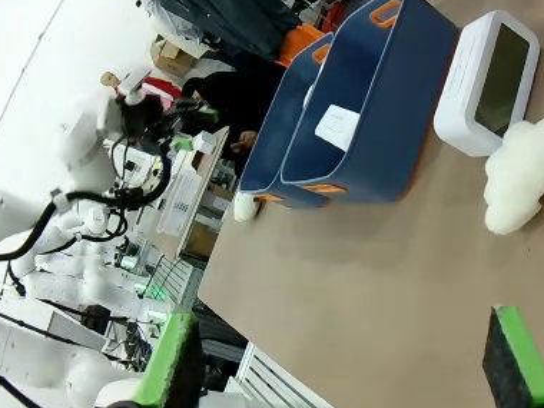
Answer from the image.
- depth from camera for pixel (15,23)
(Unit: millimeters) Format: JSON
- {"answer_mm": 4419}
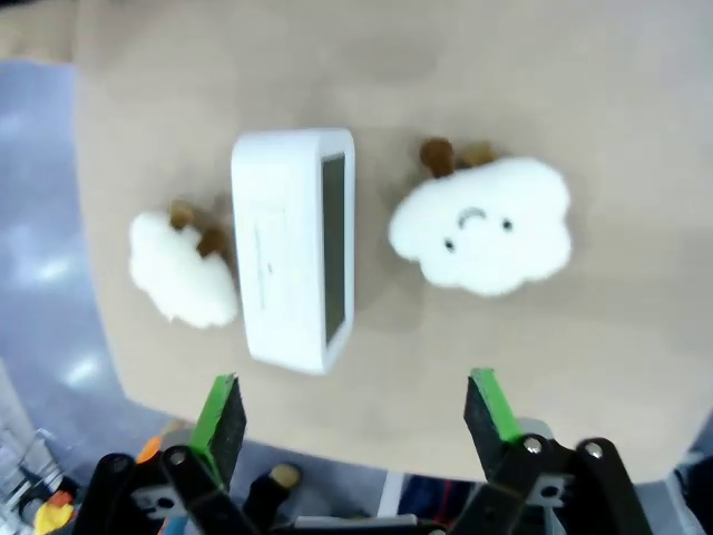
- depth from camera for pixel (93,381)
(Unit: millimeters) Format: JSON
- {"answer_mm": 1720}
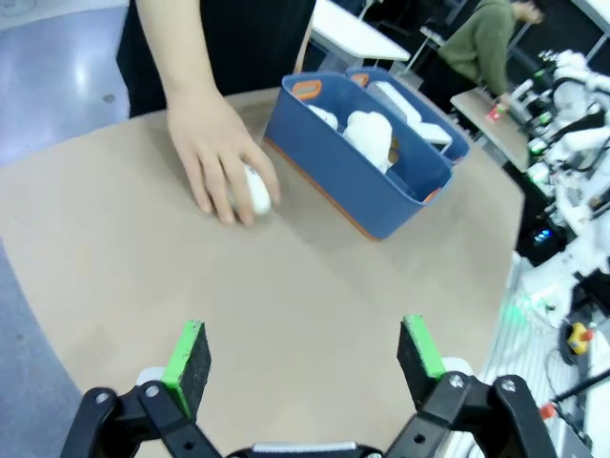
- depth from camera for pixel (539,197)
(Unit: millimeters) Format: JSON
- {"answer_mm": 1632}
